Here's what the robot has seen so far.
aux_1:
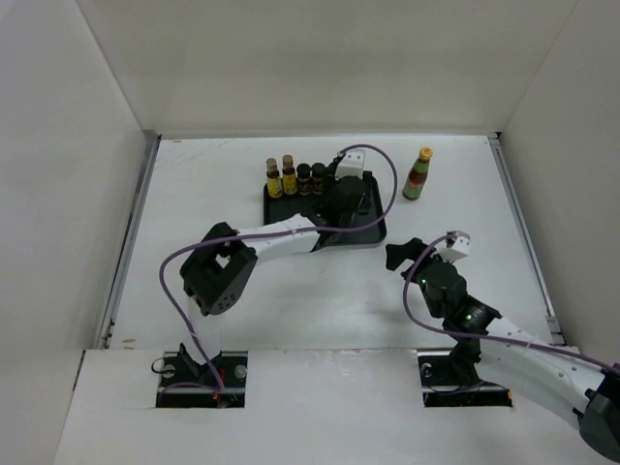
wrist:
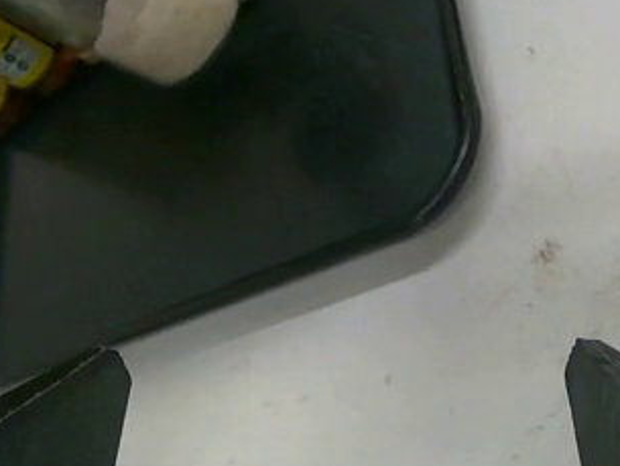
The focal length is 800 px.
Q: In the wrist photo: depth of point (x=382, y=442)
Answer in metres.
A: Around 0.276m.
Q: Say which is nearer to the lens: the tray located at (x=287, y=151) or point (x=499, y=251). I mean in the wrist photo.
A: Point (x=499, y=251).
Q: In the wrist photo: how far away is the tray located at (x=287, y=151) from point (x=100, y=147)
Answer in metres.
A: Around 0.135m.
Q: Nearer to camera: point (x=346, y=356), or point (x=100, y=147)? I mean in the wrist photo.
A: Point (x=346, y=356).
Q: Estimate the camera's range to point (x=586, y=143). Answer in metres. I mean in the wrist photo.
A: Around 0.268m.
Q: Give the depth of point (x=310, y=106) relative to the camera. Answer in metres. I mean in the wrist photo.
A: Around 0.353m.
